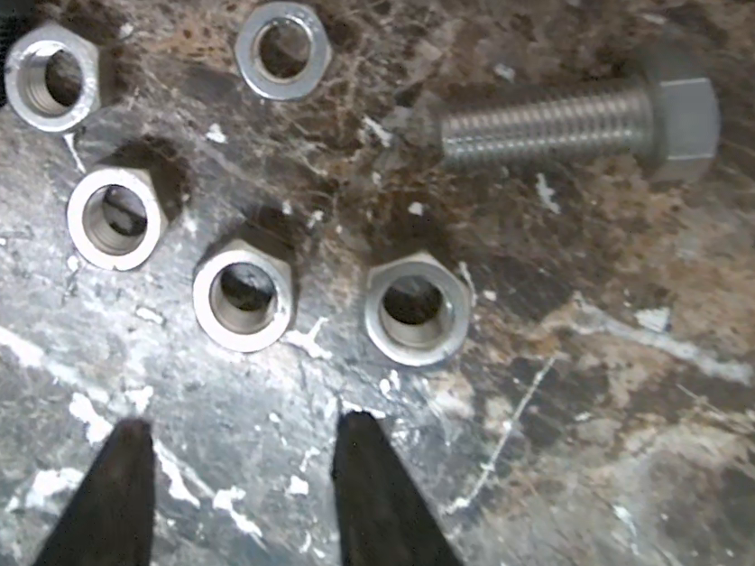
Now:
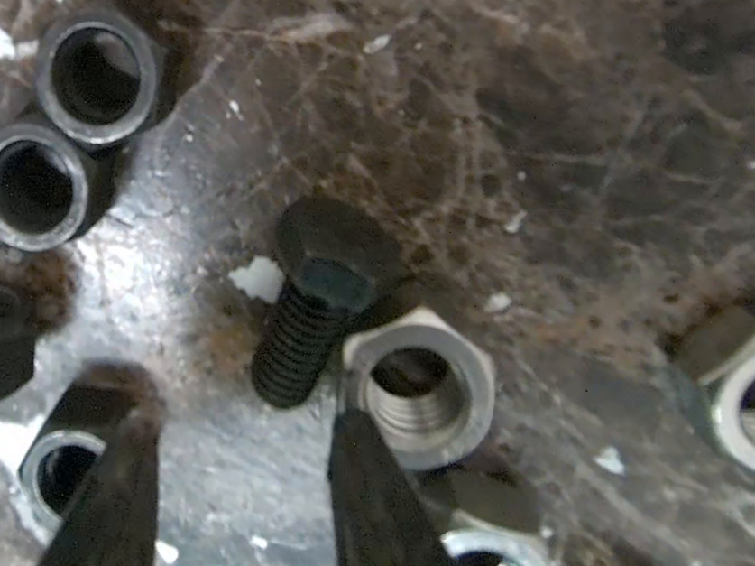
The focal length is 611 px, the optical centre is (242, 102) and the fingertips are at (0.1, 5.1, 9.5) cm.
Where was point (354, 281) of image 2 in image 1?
out of view
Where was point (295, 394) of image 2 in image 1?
out of view
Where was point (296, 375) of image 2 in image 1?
out of view
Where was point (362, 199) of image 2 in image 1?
out of view
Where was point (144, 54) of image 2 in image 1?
out of view
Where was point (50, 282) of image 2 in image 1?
out of view
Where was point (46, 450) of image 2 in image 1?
out of view
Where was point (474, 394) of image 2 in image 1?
[84, 70]
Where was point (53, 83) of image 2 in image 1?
out of view
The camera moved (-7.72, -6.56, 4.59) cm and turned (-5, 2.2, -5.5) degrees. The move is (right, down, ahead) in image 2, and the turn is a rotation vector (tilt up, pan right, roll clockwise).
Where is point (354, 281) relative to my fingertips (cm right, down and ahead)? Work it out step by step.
In image 1: out of view, so can't triangulate
Depth: about 8.9 cm
Right of the camera: about 1.6 cm
Down from the camera: about 2.4 cm
From the fingertips = (right, down, depth) - fingertips = (1.6, 2.4, 8.9) - (0.1, 5.1, 9.5) = (1.5, -2.7, -0.6) cm
Between the fingers? no
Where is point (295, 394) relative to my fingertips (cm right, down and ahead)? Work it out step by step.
In image 1: out of view, so can't triangulate
Depth: about 10.1 cm
Right of the camera: about 0.9 cm
Down from the camera: about 4.5 cm
From the fingertips = (right, down, depth) - fingertips = (0.9, 4.5, 10.1) - (0.1, 5.1, 9.5) = (0.8, -0.6, 0.6) cm
Between the fingers? maybe
